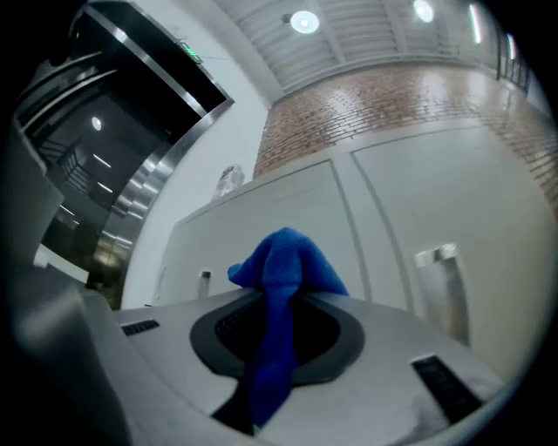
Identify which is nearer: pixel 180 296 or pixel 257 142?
pixel 180 296

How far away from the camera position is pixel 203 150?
27.55 inches

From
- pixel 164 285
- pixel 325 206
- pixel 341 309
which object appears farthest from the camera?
pixel 164 285

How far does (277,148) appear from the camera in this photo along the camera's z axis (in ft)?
3.847

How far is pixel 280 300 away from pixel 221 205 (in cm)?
24.5

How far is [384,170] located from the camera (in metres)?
0.124

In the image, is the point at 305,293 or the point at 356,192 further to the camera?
the point at 356,192

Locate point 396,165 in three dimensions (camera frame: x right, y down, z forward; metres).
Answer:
(0.137, -0.065, 0.117)

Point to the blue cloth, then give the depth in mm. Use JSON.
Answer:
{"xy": [280, 287], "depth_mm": 87}

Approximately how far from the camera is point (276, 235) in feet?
0.320

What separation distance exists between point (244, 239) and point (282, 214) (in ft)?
0.223

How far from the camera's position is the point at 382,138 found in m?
0.143

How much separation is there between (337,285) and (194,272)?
25.3cm

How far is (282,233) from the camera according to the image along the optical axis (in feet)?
0.319

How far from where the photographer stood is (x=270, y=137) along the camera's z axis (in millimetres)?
1397

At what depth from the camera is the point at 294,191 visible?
0.181 meters

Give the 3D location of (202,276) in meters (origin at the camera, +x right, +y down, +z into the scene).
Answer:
(-0.136, 0.097, 0.203)

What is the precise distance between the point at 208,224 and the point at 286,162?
887 millimetres
